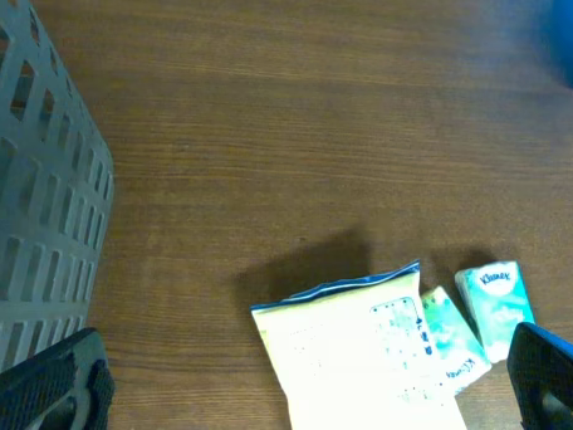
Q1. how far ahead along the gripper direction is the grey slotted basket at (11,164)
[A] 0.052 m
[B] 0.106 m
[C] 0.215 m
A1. [B]

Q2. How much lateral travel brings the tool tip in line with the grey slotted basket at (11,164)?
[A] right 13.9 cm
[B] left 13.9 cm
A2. [B]

